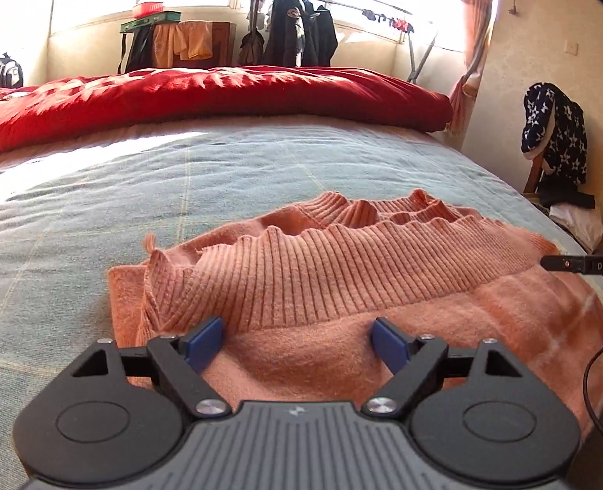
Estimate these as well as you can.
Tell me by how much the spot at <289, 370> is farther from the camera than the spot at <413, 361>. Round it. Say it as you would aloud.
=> Five centimetres.
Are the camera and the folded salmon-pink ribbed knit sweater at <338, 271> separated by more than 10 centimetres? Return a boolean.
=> True
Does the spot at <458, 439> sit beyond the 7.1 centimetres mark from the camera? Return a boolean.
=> False
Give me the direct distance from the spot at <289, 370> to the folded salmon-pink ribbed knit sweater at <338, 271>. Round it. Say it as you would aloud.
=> Eight centimetres.
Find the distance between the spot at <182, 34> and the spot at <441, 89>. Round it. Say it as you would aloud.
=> One hundred eighty-eight centimetres.
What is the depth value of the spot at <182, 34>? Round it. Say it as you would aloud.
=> One hundred twenty-five centimetres.
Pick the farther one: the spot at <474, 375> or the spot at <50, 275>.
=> The spot at <50, 275>.
